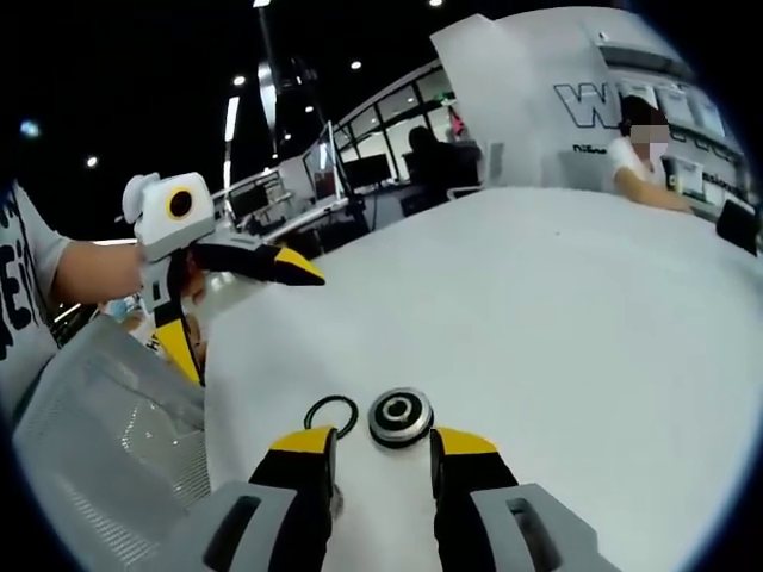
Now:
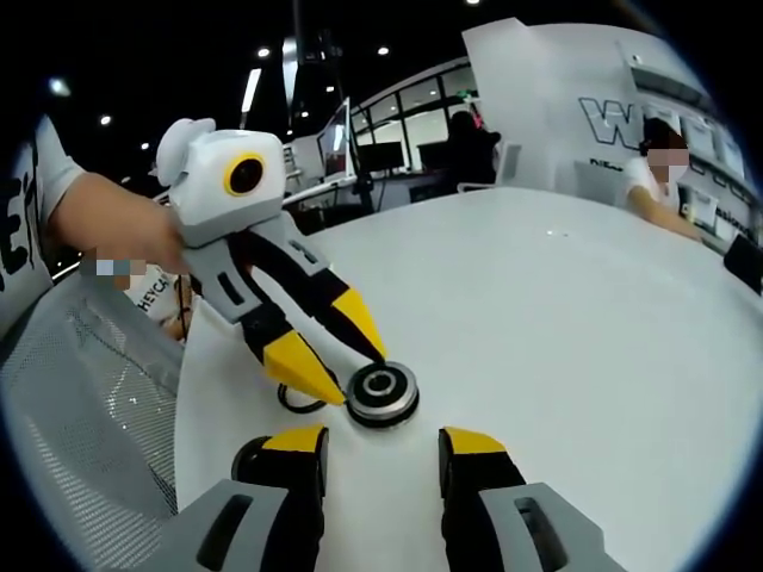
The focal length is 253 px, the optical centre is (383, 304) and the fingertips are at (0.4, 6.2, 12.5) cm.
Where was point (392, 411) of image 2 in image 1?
[410, 433]
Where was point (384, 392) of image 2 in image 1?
[402, 417]
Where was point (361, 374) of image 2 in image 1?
[380, 402]
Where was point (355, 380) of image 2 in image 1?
[375, 408]
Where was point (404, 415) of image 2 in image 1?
[421, 435]
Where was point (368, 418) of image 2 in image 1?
[389, 440]
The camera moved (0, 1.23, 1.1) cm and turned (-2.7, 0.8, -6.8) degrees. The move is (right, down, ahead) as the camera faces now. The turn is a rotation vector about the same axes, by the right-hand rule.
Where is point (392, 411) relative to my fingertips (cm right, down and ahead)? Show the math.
In image 1: (410, 433)
Lens distortion: small
Corrected for the turn = (410, 433) rotated by (2.7, -0.8, 6.8) degrees = (391, 420)
Disparity in y = 420 - 411 = 9 px, too small to triangulate
Depth ~ 12.8 cm
Right of the camera ~ 0.5 cm
Down from the camera ~ 5.8 cm
Offset = (right, down, depth) - fingertips = (0.5, 5.8, 12.8) - (0.4, 6.2, 12.5) = (0.1, -0.4, 0.3) cm
If I closed now, would that point be between the fingertips? yes
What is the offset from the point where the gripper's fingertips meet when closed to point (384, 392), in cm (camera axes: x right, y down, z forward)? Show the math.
In image 1: (402, 417)
Lens distortion: too large to triangulate
Depth ~ 13.6 cm
Right of the camera ~ 0.1 cm
Down from the camera ~ 4.9 cm
Offset = (right, down, depth) - fingertips = (0.1, 4.9, 13.6) - (0.4, 6.2, 12.5) = (-0.3, -1.3, 1.1) cm
If I closed now, would that point be between the fingertips? maybe
